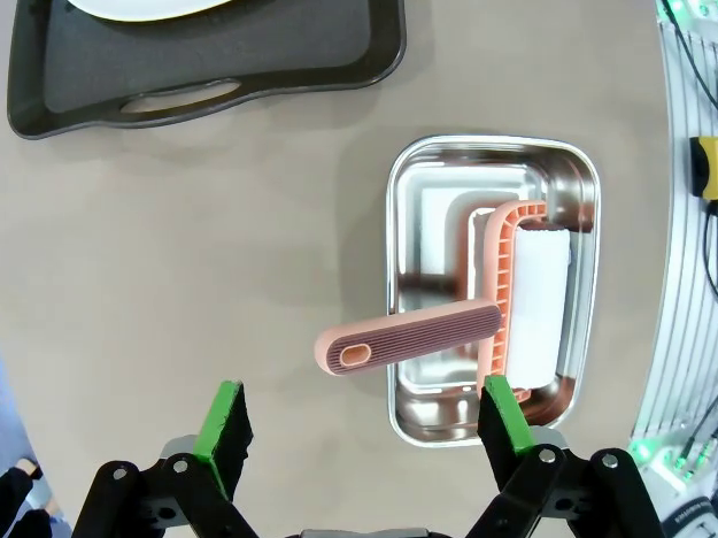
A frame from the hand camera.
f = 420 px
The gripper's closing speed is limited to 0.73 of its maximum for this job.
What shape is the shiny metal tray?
A rectangle with rounded corners
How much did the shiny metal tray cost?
I can't tell the tray's price from the photo.
Which is at less depth: pixel <44, 79> or pixel <23, 440>?
Pixel <44, 79>.
does the pink ribbed brush handle at <410, 333> sit closer to the lens than the rectangular steel pan at <418, 221> does
Yes or no?
Yes.
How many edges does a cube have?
Twelve edges
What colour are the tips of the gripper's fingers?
The tips of the gripper's fingers are bright green.
the depth at pixel <18, 404>? (Unit: cm) Roughly is fine.
Roughly 29cm.
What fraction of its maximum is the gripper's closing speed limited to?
0.73 of its maximum
